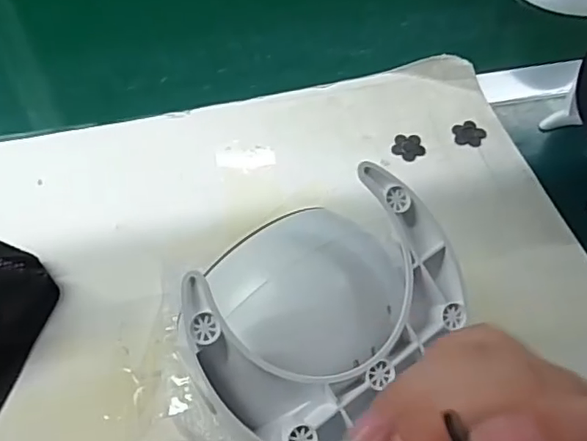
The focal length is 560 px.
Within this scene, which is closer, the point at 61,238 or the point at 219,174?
the point at 61,238

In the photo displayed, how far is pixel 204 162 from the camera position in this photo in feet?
1.46

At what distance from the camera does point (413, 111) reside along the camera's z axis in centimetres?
47.2

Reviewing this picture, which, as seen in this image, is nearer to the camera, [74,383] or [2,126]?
[74,383]

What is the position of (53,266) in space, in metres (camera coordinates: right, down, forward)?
(-0.163, 0.031, 0.381)

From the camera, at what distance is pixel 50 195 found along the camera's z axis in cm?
42.3

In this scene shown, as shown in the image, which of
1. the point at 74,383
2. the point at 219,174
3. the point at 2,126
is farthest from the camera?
the point at 2,126

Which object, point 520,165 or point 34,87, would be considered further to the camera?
point 34,87

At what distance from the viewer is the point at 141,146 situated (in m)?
0.46

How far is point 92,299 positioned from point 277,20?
796mm

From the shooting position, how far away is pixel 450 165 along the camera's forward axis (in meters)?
0.44

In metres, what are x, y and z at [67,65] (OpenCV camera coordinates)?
(-0.375, -0.258, 0.935)

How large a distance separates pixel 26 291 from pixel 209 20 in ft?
2.62

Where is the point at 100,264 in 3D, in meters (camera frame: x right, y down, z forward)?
(-0.132, 0.030, 0.386)

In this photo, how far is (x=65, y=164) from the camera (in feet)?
1.46

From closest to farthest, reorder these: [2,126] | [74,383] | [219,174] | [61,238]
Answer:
[74,383]
[61,238]
[219,174]
[2,126]

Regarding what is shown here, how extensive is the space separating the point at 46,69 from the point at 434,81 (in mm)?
693

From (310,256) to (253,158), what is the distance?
207mm

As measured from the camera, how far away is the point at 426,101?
47.7 cm

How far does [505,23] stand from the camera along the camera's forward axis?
24.53 inches

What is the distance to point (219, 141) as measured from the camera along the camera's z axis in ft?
1.50

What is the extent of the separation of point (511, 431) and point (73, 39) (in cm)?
95.4

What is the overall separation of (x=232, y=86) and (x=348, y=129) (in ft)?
0.39
